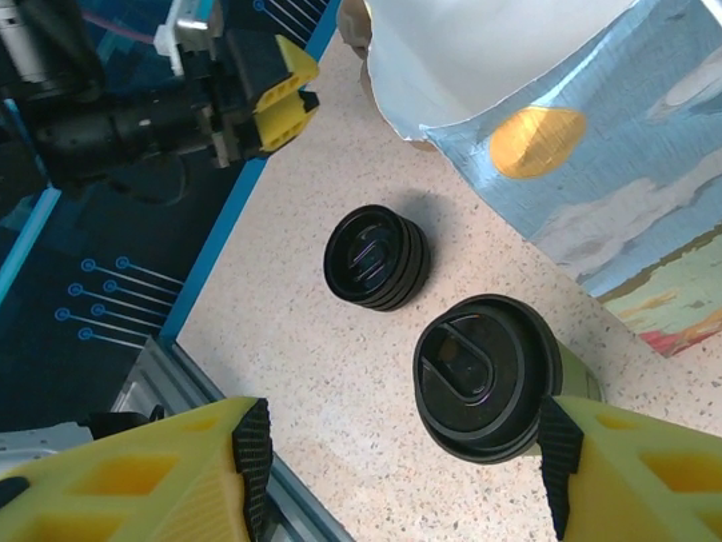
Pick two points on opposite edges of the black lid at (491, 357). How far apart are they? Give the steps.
Physical size ~ 8.6 cm
Edge pixels: (449, 450), (518, 302)
Size in the image = sqrt((518 - 449)**2 + (450 - 302)**2) = 163 px
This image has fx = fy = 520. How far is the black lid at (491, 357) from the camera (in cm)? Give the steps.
Distance = focal length * physical size / size in the image = 520 * 8.6 / 163 = 27.4 cm
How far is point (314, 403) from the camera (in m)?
0.510
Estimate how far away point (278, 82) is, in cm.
37.5
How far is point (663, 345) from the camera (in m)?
0.308
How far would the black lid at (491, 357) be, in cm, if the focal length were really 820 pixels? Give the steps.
Distance = focal length * physical size / size in the image = 820 * 8.6 / 163 = 43.3 cm
